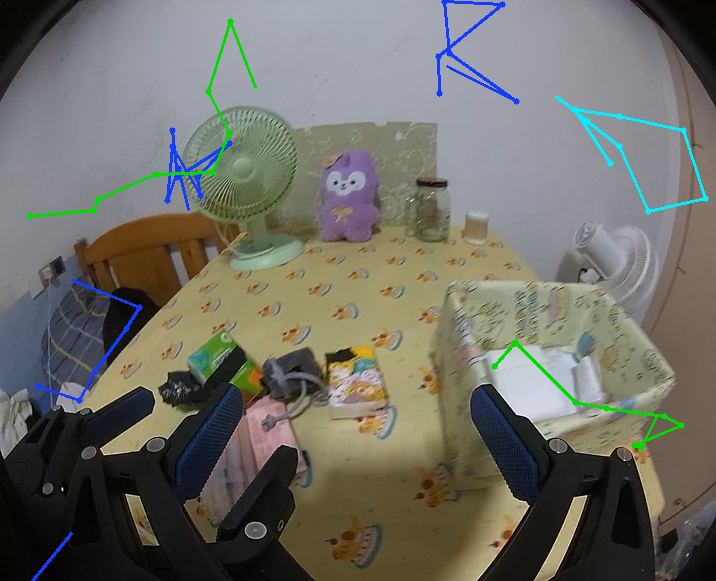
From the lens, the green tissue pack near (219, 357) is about 24.2 cm away.
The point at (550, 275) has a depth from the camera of 72.0 cm.
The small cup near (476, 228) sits 56.1 cm from the camera.
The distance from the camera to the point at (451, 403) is 19.2 cm.
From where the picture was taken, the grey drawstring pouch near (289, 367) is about 23.7 cm away.
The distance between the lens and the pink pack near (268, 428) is 21.9 cm.
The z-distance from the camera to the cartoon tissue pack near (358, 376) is 25.2 cm.
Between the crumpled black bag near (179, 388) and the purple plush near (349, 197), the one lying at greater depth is the purple plush.
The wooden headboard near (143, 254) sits 76.6 cm from the camera.
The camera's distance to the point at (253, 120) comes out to 36.0 cm.
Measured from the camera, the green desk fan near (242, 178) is 39.3 cm away.
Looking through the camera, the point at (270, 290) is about 45.5 cm away.
